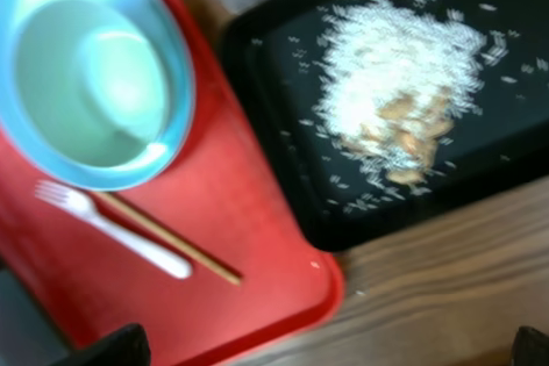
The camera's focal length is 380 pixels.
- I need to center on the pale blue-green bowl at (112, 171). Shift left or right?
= left
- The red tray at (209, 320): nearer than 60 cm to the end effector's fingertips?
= yes
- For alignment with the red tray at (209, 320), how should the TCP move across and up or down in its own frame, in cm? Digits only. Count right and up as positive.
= -12.3, -19.6
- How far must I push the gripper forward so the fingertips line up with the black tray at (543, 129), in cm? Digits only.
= 21.5
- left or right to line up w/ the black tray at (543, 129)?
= right
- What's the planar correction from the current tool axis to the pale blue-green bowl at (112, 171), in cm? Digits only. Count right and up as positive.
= -19.2, -3.9
